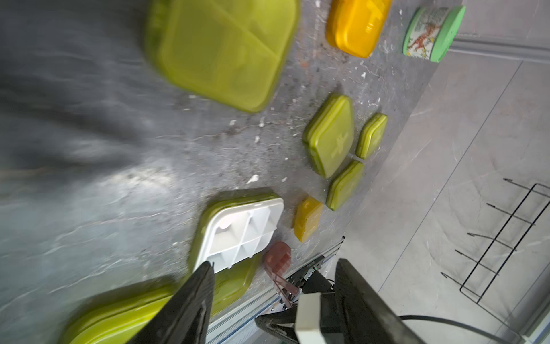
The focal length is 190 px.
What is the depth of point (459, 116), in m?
0.60
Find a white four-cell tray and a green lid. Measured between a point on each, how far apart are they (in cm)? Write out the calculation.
White four-cell tray: at (241, 228), depth ≈ 16.5 cm
Green lid: at (344, 184), depth ≈ 34.0 cm
Offset in the image plane ≈ 15.4 cm
Depth offset = 34.0 - 16.5 = 17.5 cm
Straight-line distance = √(offset in the image plane² + depth offset²) = √(15.4² + 17.5²) = 23.3 cm
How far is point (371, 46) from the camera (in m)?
0.18
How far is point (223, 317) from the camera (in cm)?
26.5
